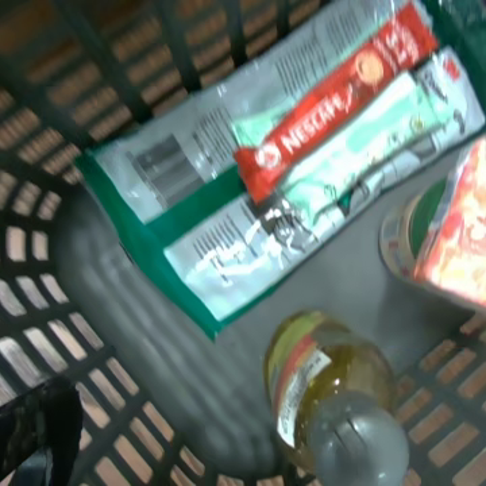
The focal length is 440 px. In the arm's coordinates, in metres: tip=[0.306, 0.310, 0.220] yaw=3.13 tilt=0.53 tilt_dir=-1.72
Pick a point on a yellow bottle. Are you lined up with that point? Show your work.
Yellow bottle: at (328, 377)
Spot straight below the gripper: (265, 315)
Offset right in the picture ≈ 0.021 m
Offset up in the picture ≈ -0.011 m
Picture right, in the arm's axes = (cos(yaw), sin(yaw)) = (cos(3.13), sin(3.13)) = (-1.000, 0.012)
Picture up, in the arm's axes = (-sin(yaw), cos(yaw)) = (-0.012, -1.000)
Move = offset right × picture right + offset up × picture up = 0.021 × (-1.000, 0.012) + (-0.011) × (-0.012, -1.000) = (-0.021, 0.011) m
New position = tip + move = (0.306, 0.310) + (-0.021, 0.011) = (0.285, 0.321) m
Distance to move = √((-0.021)² + 0.011²) = 0.024 m
Lined up (within 0.02 m)? 0.024 ≥ 0.02, so no
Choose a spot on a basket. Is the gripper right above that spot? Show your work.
Basket: at (4, 81)
Spot straight below the gripper: (265, 315)
Offset right in the picture ≈ -0.110 m
Offset up in the picture ≈ 0.104 m
Picture right, in the arm's axes = (cos(yaw), sin(yaw)) = (cos(3.13), sin(3.13)) = (-1.000, 0.012)
Picture up, in the arm's axes = (-sin(yaw), cos(yaw)) = (-0.012, -1.000)
Move = offset right × picture right + offset up × picture up = -0.110 × (-1.000, 0.012) + 0.104 × (-0.012, -1.000) = (0.109, -0.105) m
New position = tip + move = (0.306, 0.310) + (0.109, -0.105) = (0.415, 0.205) m
Distance to move = √(0.109² + (-0.105)²) = 0.151 m
Lined up (within 0.02 m)? 0.151 ≥ 0.02, so no
